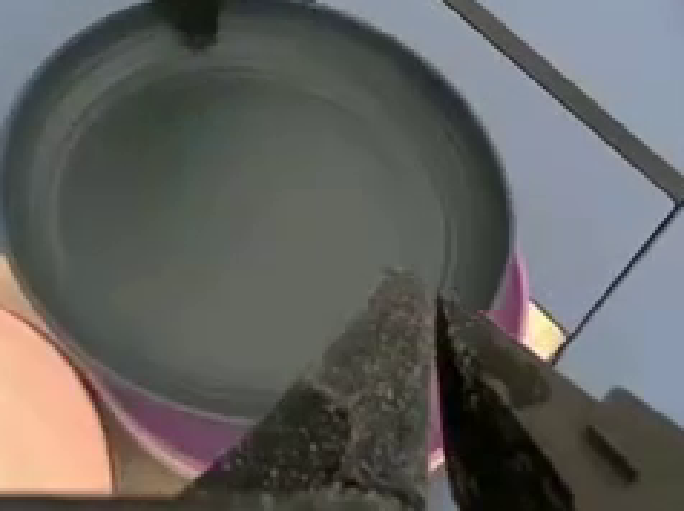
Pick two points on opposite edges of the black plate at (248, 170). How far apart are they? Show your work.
Physical size ≈ 20.2 cm
Opposite edges: (26, 292), (450, 88)
Size in pixels = √((450 - 26)² + (292 - 88)²) = 471 px
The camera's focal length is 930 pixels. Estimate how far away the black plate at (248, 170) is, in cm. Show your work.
Depth = focal length × physical size / size in pixels = 930 × 20.2 / 471 = 39.9 cm
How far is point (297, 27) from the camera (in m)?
0.422
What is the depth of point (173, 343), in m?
0.364
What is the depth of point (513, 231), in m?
0.389
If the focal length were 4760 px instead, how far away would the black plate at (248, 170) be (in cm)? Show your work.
Depth = focal length × physical size / size in pixels = 4760 × 20.2 / 471 = 204.1 cm
